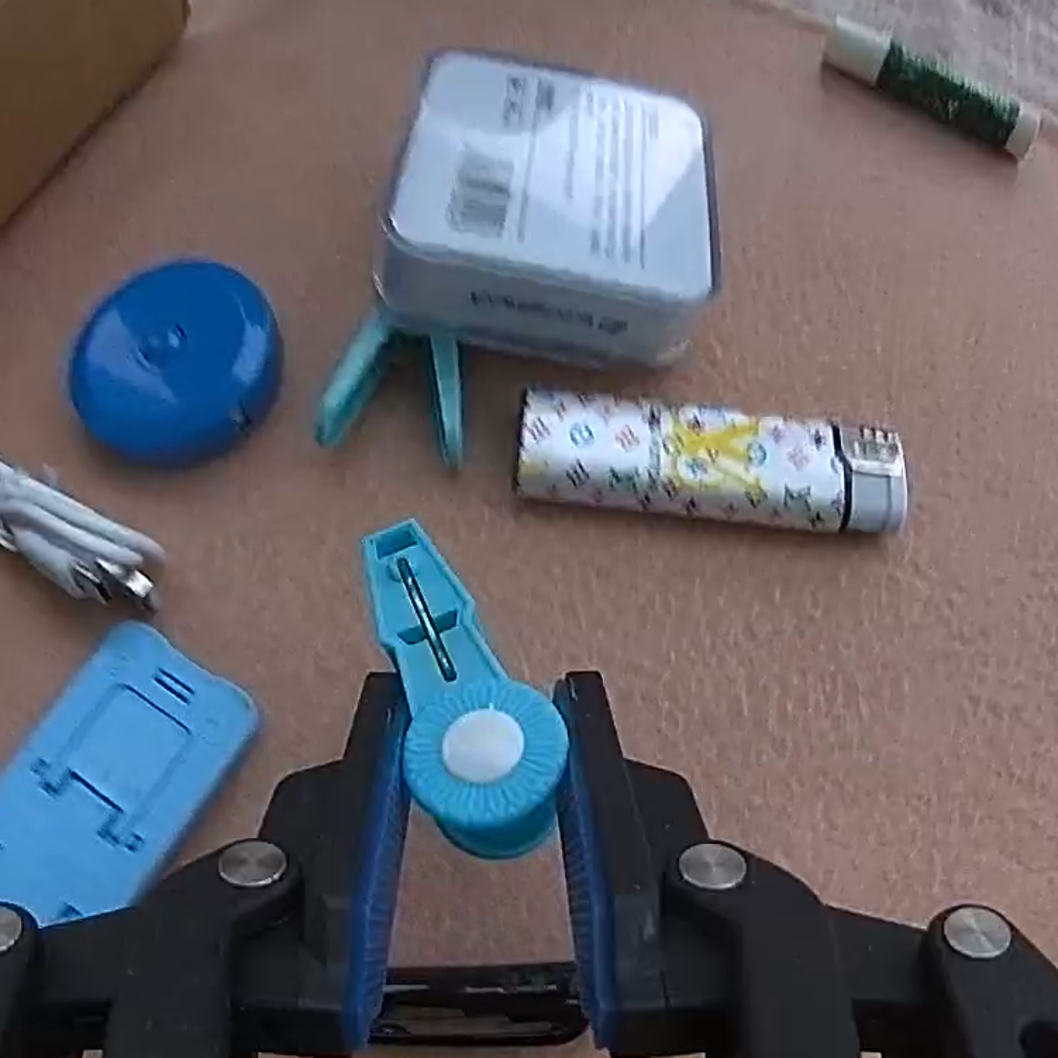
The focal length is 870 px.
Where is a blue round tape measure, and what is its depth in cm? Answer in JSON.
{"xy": [173, 361], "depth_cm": 18.1}
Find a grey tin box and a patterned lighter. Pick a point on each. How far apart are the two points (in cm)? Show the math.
Grey tin box: at (552, 217), depth ≈ 17.0 cm
Patterned lighter: at (707, 464), depth ≈ 17.0 cm
Offset in the image plane ≈ 5.9 cm
Depth offset = 17.0 - 17.0 = 0.0 cm
Distance = √(offset in the image plane² + depth offset²) = √(5.9² + 0.0²) = 5.9 cm
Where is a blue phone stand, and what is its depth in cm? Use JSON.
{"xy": [89, 781], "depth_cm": 14.7}
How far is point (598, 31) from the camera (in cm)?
24.1
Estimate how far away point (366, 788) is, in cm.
9.1
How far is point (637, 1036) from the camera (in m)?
0.064
